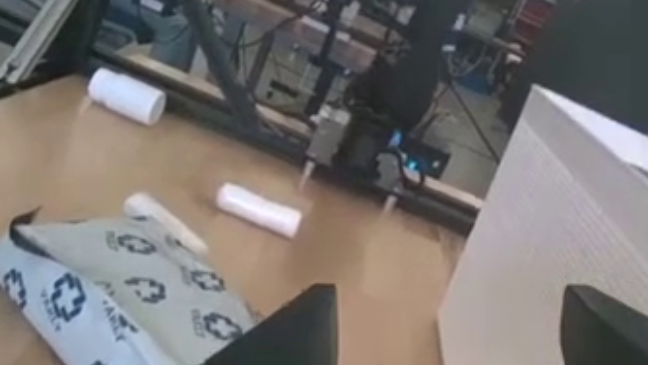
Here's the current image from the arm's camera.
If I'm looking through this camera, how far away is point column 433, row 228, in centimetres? It's about 75.0 centimetres away.
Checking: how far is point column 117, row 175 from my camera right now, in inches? Point column 117, row 175 sits about 22.4 inches away.
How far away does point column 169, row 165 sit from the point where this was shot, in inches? About 24.7 inches from the camera.
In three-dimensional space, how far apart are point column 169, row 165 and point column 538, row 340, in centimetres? ~40.8 centimetres
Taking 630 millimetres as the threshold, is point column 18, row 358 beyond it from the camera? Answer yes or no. no
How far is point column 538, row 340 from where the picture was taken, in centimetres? About 33.3 centimetres from the camera.
